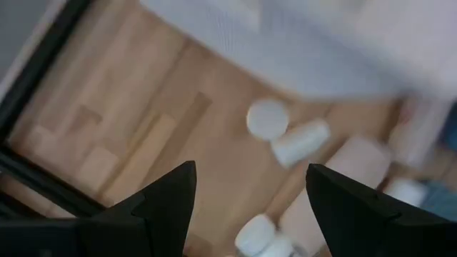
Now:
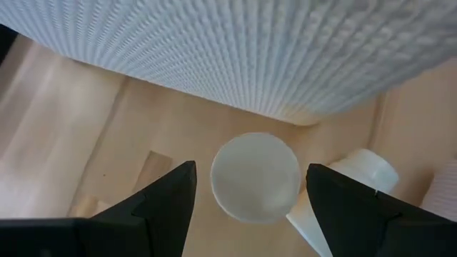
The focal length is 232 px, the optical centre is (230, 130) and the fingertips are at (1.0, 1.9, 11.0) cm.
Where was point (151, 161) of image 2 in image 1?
[198, 99]
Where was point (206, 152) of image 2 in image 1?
[236, 101]
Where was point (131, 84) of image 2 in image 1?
[190, 48]
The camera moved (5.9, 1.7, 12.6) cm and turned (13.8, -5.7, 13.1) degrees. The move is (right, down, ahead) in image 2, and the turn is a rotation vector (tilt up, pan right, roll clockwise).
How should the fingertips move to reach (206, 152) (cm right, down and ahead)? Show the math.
Match in image 1: (236, 101)
Lens distortion: small
Corrected for the turn = (236, 101) rotated by (-13.8, 5.7, -13.1) degrees = (259, 153)
Shift in x = 259 - 206 = 53 px
Pixels from centre = 259 - 230 = 29 px
Depth = (focal length × move right - pixels from centre × move ahead) / shift = (232 × 5.9 - 29 × 12.6) / 53 = (1368.8 - 365.4) / 53 = 1003.4 / 53 = 18.9 cm
Right of the camera = (x - centre x) × depth / focal length = (206 - 230) × 18.9 / 232 = -2.0 cm
Down from the camera = (y - centre y) × depth / focal length = (152 - 130) × 18.9 / 232 = 1.8 cm
From the fingertips = (right, down, depth) - fingertips = (-2.0, 1.8, 18.9) - (1.0, 1.9, 11.0) = (-3.0, -0.1, 7.9) cm
Is that point where the fingertips would close? no
